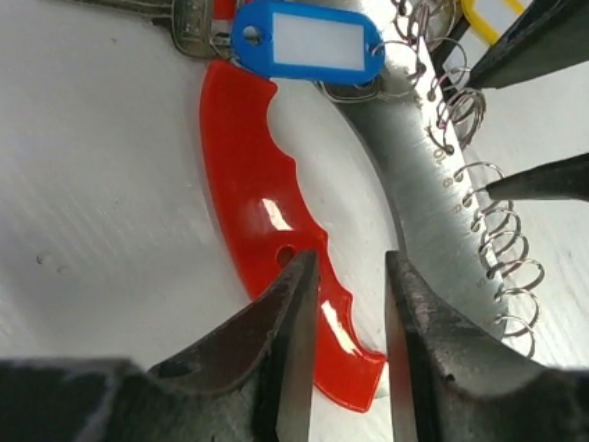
From this photo, how wide is the blue-tagged key? No need to be exact.
~2 centimetres
Give the depth of the blue-tagged key relative to the camera. No need to be exact.
~15 centimetres
The red plastic handle at column 268, row 224 is how far from the camera? No need to be exact.
~16 centimetres
